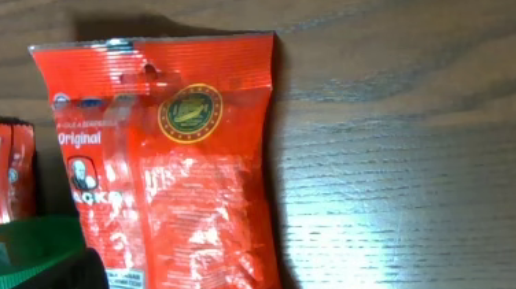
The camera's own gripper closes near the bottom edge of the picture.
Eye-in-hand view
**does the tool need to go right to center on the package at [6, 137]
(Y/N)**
N

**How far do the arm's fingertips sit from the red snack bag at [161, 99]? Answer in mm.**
The separation between the fingertips and the red snack bag at [161, 99] measures 131 mm.

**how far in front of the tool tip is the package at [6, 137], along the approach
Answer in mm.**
Only counting the approach direction, the package at [6, 137] is forward of the fingertip plane by 142 mm.

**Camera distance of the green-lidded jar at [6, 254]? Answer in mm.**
The scene depth at the green-lidded jar at [6, 254] is 210 mm.

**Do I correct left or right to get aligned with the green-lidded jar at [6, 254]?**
Relative to the end effector, the green-lidded jar at [6, 254] falls on the left.

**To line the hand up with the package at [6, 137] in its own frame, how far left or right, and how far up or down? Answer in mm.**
To center the package at [6, 137] on the tool axis, the gripper moves 172 mm left and 40 mm down.

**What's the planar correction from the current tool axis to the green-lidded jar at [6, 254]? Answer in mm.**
Aligning the claw with the green-lidded jar at [6, 254] in the end effector's frame takes 149 mm left and 76 mm down.

